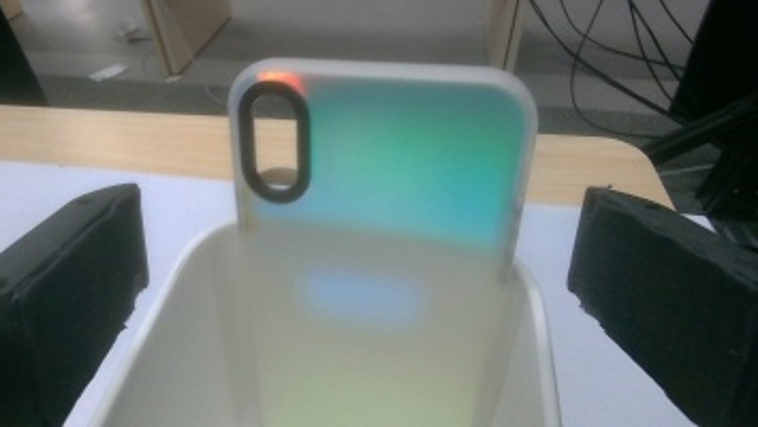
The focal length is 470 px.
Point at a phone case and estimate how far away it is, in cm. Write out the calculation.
Location: (379, 231)
Opposite edges: (240, 243), (513, 243)
Span in the image = 513 − 240 = 273 px
Physical span ≈ 7.5 cm
Depth = focal length × physical span / span in the image = 470 × 7.5 / 273 = 12.9 cm
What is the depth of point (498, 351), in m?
0.132
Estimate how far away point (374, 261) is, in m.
0.129
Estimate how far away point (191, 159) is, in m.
0.352
